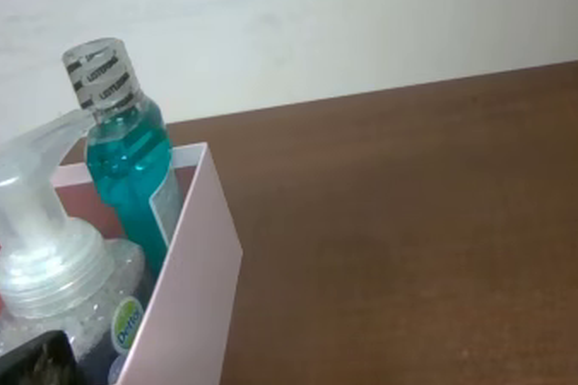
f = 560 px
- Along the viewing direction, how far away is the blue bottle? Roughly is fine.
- 29 cm
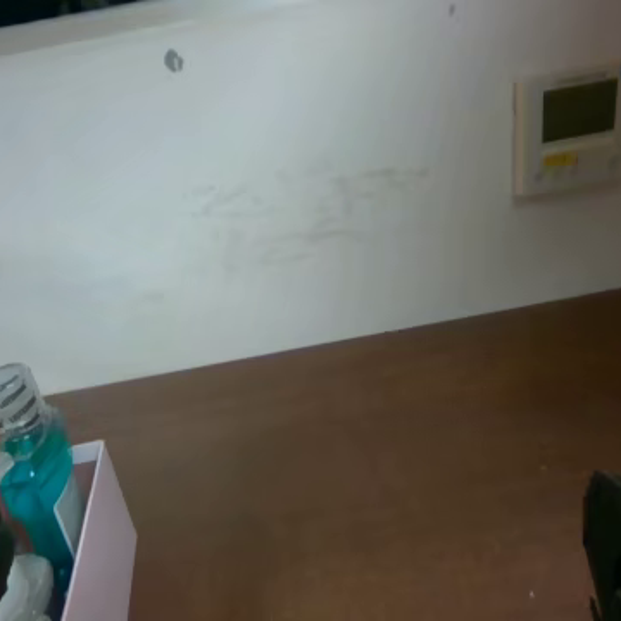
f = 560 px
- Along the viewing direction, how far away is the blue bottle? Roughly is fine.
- 32 cm
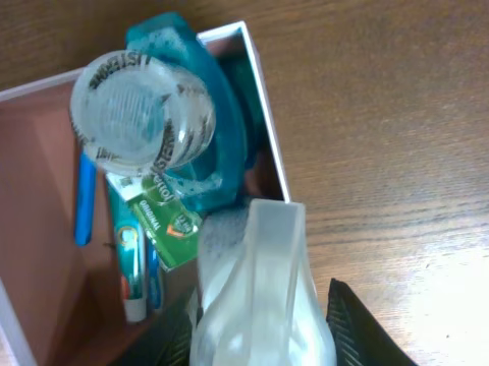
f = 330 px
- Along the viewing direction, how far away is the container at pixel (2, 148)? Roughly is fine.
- 23 cm
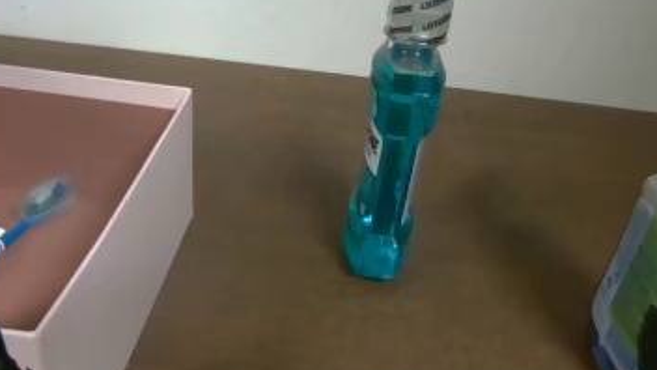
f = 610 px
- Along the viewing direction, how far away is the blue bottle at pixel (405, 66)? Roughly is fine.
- 30 cm
